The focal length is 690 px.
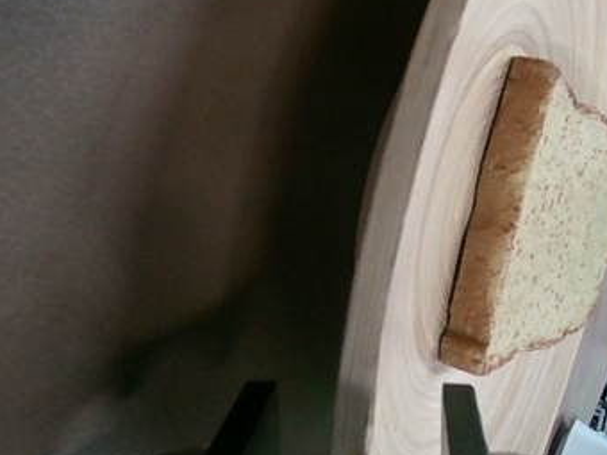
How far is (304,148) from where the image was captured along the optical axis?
0.17m

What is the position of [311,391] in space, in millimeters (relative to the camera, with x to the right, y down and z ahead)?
(3, 48, 208)

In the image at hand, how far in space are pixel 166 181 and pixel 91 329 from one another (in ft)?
0.10

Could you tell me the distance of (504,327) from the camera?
255 mm

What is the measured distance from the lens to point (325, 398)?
0.22 metres

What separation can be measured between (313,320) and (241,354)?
1.21 inches

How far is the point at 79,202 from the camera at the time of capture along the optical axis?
0.391 ft

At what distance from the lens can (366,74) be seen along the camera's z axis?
0.613ft

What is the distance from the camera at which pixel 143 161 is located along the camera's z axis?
12.9 centimetres

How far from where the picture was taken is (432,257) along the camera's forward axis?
0.23 meters

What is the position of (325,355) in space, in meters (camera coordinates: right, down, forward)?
(0.007, 0.038, 0.209)

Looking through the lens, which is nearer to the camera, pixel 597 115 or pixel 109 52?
pixel 109 52

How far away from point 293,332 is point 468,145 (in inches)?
3.57

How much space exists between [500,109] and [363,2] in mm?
89

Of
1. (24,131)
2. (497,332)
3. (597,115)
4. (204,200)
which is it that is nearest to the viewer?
(24,131)

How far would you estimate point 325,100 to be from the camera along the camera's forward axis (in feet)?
0.57

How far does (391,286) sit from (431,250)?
103 mm

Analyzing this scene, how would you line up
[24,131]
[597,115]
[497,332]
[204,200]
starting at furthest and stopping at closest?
[597,115] → [497,332] → [204,200] → [24,131]

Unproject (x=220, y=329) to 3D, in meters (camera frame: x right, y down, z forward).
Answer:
(-0.018, 0.023, 0.162)

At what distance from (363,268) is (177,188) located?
40 millimetres

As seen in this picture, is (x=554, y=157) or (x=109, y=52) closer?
(x=109, y=52)

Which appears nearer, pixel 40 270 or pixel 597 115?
pixel 40 270

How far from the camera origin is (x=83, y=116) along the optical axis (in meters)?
0.12
